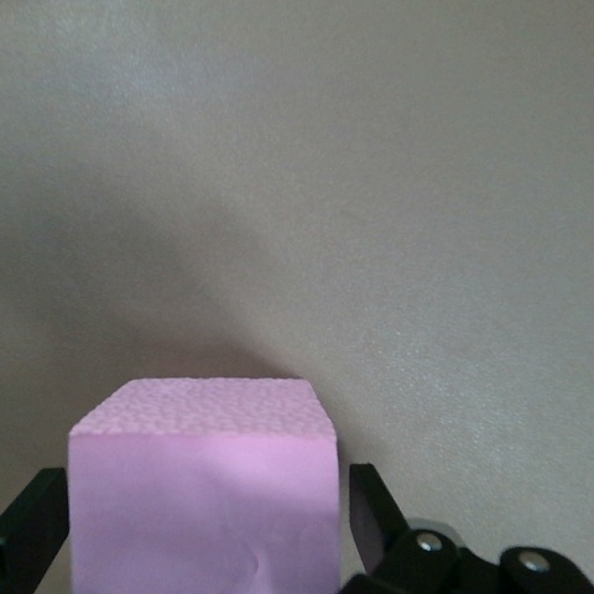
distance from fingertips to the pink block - 6 cm
